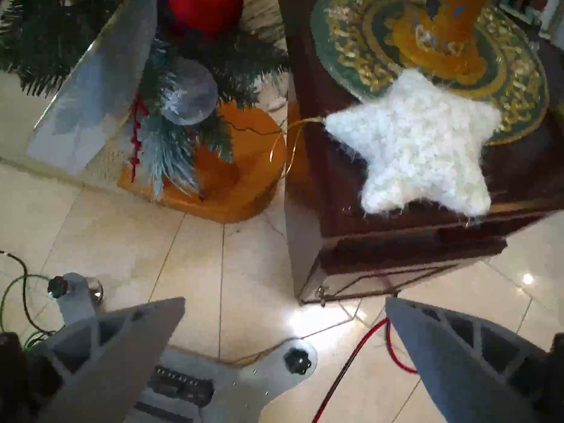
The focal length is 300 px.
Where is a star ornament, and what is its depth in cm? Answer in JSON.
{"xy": [419, 137], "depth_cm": 18.0}
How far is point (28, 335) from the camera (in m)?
0.807
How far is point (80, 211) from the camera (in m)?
0.959
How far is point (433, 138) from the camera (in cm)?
17.8
